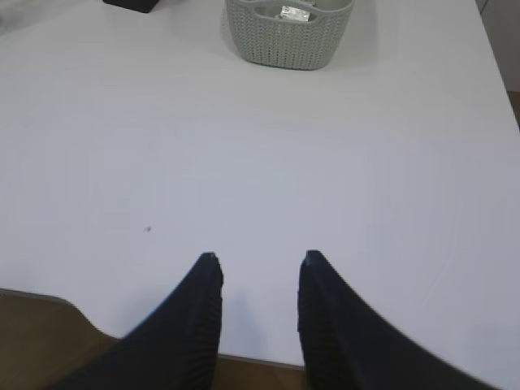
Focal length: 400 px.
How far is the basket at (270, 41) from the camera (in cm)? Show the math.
True size ≈ 13.3 cm
Edges: (231, 34), (342, 34)
Size in the image = 342 - 231 = 111 px
Distance from the camera = focal length * true size / size in the image = 400 * 13.3 / 111 = 47.9 cm
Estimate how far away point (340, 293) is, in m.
0.091
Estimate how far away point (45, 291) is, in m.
0.342
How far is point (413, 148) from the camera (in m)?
0.447
